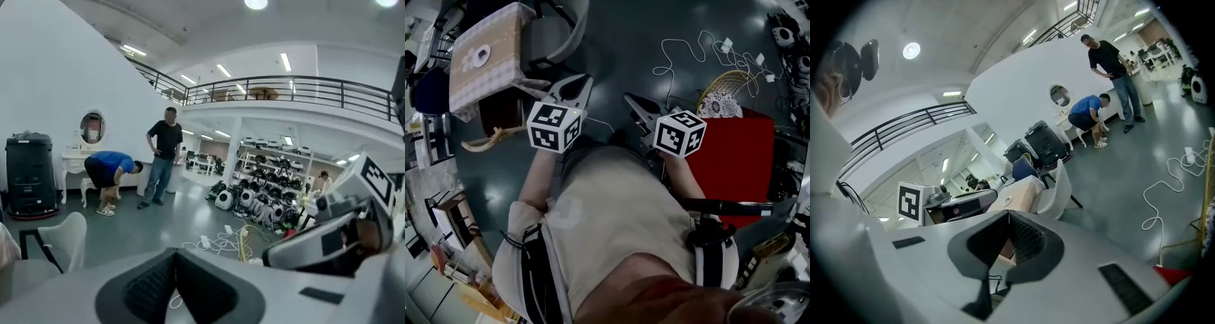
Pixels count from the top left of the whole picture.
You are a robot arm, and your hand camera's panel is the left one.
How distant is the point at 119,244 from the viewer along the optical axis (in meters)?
1.145

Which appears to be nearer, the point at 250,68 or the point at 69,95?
the point at 69,95

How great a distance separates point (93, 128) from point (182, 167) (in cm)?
207.9

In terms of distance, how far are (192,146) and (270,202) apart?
15.536ft

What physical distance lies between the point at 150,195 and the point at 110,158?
41.90 inches

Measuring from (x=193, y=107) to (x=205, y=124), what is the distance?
3.469ft

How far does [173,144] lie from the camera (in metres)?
2.358

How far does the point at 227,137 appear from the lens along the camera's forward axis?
670.2 cm

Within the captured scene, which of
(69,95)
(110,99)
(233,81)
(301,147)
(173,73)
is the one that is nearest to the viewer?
(69,95)

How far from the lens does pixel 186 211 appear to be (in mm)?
2415

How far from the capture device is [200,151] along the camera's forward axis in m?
7.490

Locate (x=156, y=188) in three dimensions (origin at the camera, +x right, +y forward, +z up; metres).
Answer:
(-0.874, 2.505, -0.498)

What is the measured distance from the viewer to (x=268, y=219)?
2489 mm

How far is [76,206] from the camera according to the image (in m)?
1.495

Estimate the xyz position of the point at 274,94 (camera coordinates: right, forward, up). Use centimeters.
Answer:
(210.5, 384.8, 196.2)

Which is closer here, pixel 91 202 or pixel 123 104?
pixel 91 202

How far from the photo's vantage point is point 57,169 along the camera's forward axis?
4.937 feet

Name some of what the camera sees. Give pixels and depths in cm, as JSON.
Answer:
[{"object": "grey chair", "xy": [57, 241], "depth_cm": 38.5}]
